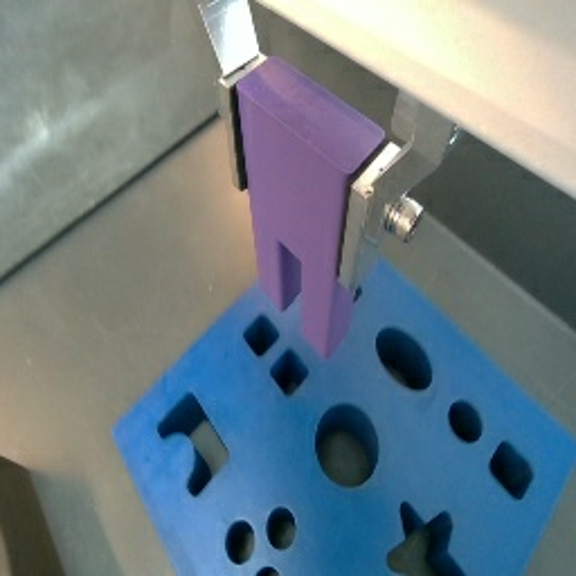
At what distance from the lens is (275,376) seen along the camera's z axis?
0.276 metres

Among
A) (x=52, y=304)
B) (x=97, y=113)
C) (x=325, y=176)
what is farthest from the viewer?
(x=97, y=113)

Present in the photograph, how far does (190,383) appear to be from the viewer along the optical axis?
0.262 m

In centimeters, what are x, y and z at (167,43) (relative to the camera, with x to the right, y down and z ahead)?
(-14.7, -23.7, 45.1)

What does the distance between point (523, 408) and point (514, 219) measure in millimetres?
137

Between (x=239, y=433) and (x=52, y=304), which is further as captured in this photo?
(x=52, y=304)

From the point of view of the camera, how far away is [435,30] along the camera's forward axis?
0.228 feet

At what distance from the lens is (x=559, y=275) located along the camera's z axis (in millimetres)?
302

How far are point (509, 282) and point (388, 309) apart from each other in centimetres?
15.1

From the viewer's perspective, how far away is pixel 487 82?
0.066 m

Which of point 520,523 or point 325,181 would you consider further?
point 520,523

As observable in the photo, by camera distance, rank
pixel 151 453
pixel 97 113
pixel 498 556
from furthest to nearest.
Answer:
pixel 97 113, pixel 151 453, pixel 498 556

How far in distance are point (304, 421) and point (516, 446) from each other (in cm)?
13.9

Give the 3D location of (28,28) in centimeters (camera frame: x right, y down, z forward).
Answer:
(-27.8, -21.4, 38.2)

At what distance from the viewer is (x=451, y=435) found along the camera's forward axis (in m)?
0.234

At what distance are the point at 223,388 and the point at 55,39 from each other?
14.54 inches

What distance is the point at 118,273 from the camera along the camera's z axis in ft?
1.232

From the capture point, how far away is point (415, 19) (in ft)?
0.234

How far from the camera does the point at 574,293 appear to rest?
299 mm

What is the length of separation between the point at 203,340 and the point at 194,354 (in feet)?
0.035

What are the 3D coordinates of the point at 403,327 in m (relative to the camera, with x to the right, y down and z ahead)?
(0.094, 0.023, 0.270)

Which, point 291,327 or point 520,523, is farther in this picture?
point 291,327

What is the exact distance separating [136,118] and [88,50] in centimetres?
7.4
